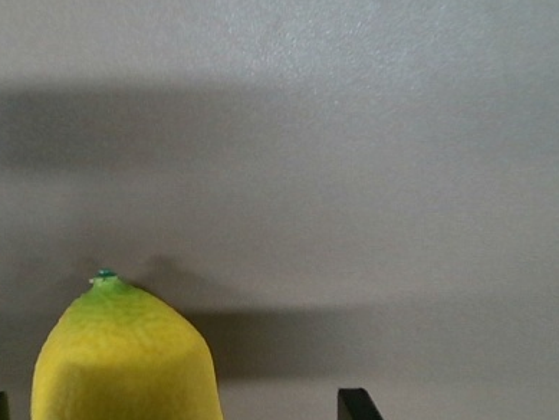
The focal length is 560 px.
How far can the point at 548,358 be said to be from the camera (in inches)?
8.88

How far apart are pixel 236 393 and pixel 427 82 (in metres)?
0.133

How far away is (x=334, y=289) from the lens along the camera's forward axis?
0.208 metres

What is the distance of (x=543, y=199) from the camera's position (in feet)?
0.685

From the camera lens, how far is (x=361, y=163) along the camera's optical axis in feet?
0.648

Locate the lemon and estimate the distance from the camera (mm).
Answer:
[130,416], 153 mm

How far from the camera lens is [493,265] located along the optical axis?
21.3cm

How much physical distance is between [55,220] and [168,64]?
2.68 inches

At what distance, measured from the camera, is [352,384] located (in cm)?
21.9

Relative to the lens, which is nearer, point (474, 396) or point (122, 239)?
point (122, 239)

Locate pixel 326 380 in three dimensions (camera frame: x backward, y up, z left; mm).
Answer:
(-217, -65, -18)

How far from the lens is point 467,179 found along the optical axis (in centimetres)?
20.4

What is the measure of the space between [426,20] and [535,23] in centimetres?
3.7

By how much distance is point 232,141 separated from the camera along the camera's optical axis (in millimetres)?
190

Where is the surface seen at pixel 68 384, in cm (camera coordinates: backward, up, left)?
(-15.6, -5.1, 6.1)

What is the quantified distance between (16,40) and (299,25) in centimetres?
9.4
